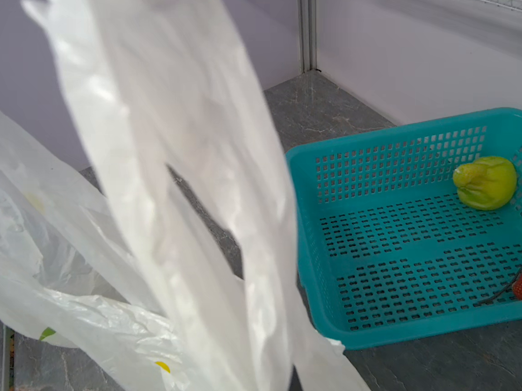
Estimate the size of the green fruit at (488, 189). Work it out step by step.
Physical span ≈ 7.0 cm
Edges: (478, 159), (496, 209)
Span in pixels = √((496 - 478)² + (209 - 159)²) = 53 px
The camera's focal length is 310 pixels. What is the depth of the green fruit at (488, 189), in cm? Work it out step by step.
Depth = focal length · physical span / span in pixels = 310 · 7.0 / 53 = 40.9 cm
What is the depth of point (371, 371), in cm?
34.4
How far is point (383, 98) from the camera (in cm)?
64.0
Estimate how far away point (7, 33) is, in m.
0.491
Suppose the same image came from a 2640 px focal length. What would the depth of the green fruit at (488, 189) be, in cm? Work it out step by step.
Depth = focal length · physical span / span in pixels = 2640 · 7.0 / 53 = 348.7 cm
